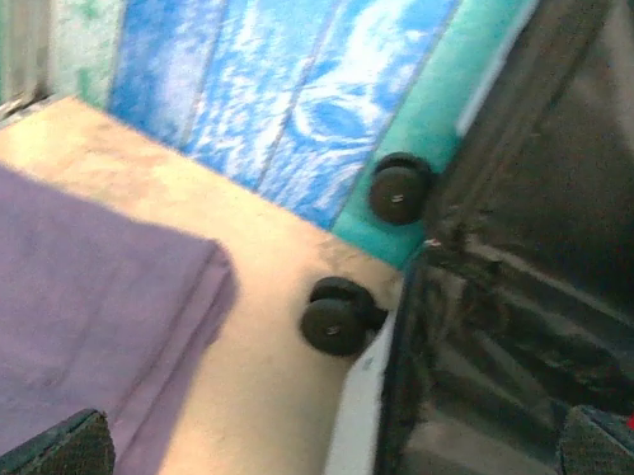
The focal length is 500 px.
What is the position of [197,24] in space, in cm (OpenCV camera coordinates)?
(-11.6, -20.7, 49.5)

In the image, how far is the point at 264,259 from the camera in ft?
1.591

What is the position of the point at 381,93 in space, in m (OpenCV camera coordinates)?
(0.063, -0.139, 0.484)

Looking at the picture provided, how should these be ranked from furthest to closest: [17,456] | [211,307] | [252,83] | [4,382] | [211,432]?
[252,83]
[211,307]
[211,432]
[4,382]
[17,456]

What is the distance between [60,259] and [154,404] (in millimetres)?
130

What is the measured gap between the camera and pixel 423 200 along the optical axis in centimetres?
44.8

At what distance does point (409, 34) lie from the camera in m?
0.451

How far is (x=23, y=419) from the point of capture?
0.855ft

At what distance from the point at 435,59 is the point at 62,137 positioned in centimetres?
36.4

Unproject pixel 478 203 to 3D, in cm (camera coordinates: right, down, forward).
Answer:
(13.4, -2.8, 40.8)

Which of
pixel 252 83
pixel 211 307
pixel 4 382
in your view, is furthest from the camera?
pixel 252 83

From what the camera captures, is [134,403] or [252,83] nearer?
[134,403]

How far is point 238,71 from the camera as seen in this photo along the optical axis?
1.672ft

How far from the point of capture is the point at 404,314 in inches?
12.65

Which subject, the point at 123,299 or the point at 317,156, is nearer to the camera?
the point at 123,299

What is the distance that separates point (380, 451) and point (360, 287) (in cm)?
18.5

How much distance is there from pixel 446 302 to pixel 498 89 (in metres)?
0.173

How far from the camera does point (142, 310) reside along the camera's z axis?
34.8 centimetres

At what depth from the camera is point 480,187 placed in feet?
1.310

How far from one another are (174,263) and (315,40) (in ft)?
0.817

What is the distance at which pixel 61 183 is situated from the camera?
0.453m

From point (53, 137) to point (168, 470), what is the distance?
1.127ft
